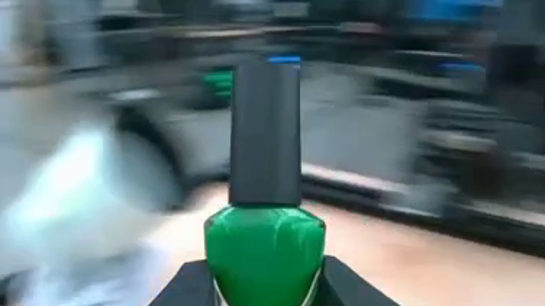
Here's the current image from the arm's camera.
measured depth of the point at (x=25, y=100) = 384.8 cm
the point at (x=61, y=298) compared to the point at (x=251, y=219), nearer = The point at (x=251, y=219)
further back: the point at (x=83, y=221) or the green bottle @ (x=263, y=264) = The point at (x=83, y=221)
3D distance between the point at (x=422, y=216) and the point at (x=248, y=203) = 65.6 cm
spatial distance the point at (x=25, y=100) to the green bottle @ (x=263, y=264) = 433.4 cm
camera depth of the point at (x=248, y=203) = 9.5 cm
